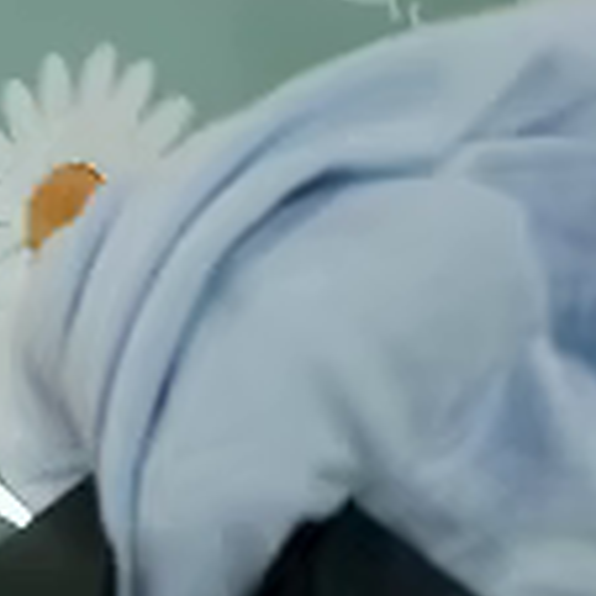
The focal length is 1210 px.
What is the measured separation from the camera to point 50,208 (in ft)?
1.336

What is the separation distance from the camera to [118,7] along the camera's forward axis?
1.322 feet

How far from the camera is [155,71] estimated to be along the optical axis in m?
0.394

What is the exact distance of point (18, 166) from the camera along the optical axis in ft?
1.366

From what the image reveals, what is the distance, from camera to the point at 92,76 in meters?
0.405

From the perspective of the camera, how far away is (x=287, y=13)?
0.372 metres

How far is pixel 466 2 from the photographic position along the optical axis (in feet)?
1.129

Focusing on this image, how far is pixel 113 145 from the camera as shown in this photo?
1.305 ft

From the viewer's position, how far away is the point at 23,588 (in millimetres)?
139
